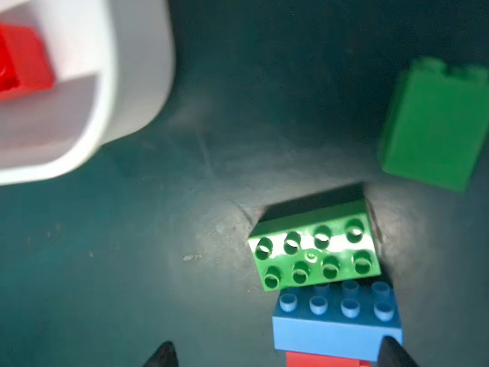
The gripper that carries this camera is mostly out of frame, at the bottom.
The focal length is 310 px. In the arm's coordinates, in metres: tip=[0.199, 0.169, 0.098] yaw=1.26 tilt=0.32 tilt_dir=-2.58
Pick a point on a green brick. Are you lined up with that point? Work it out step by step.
Green brick: pixel (442, 105)
Going straight down, the gripper lands at: (301, 248)
Error right in the picture ≈ 0.055 m
Error up in the picture ≈ 0.068 m
Picture right, in the arm's axes = (cos(yaw), sin(yaw)) = (cos(1.26), sin(1.26)) = (0.306, 0.952)
Picture up, in the arm's axes = (-sin(yaw), cos(yaw)) = (-0.952, 0.306)
Move = error right × picture right + error up × picture up = 0.055 × (0.306, 0.952) + 0.068 × (-0.952, 0.306) = (-0.048, 0.073) m
Target = tip + move = (0.199, 0.169) + (-0.048, 0.073) = (0.151, 0.242) m
Distance to move = √((-0.048)² + 0.073²) = 0.087 m
Lined up (within 0.02 m)? 0.087 ≥ 0.02, so no
